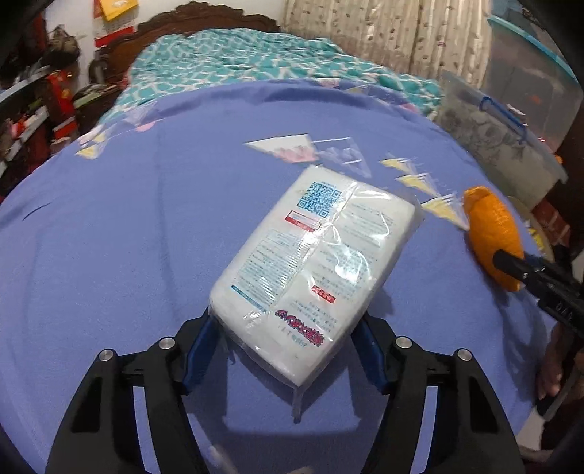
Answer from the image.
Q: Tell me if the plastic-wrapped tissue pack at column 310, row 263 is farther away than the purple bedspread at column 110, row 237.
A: No
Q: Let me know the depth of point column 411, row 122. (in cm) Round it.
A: About 40 cm.
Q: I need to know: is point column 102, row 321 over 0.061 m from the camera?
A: Yes
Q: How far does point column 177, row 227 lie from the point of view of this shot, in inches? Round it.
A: Maybe 6 in.
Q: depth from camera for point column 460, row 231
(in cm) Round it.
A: Approximately 20 cm.
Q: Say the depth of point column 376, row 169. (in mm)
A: Depth: 247 mm.
